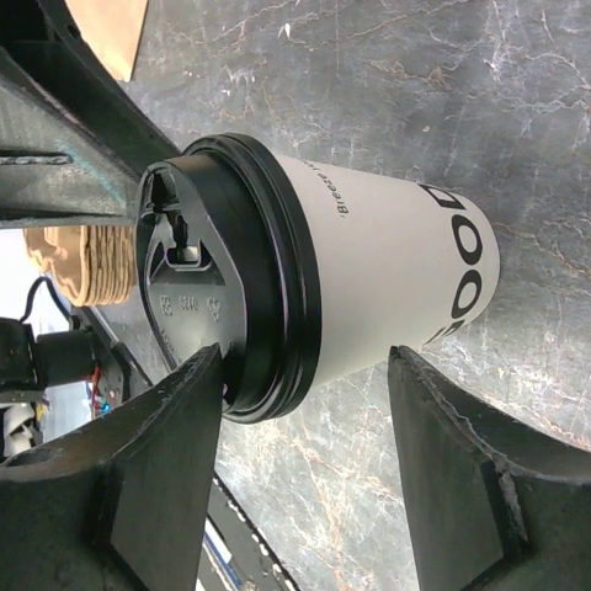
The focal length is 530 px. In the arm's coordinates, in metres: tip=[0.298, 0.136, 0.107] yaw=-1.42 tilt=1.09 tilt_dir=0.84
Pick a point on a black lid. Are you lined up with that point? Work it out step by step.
Black lid: pixel (211, 289)
Going straight down, the gripper lands at: (305, 357)
Offset right in the picture ~ -0.011 m
Offset up in the picture ~ 0.020 m
Picture right, in the arm's axes = (cos(yaw), sin(yaw)) = (cos(-1.42), sin(-1.42)) = (0.150, -0.989)
Picture up, in the arm's axes = (-sin(yaw), cos(yaw)) = (0.989, 0.150)
Move = offset right * picture right + offset up * picture up = -0.011 * (0.150, -0.989) + 0.020 * (0.989, 0.150) = (0.018, 0.014) m
Goal = tip + move = (0.298, 0.136) + (0.018, 0.014) = (0.316, 0.150) m
Length of the move = sqrt(0.018**2 + 0.014**2) = 0.023 m
Lined up (within 0.02 m)? 0.023 >= 0.02, so no
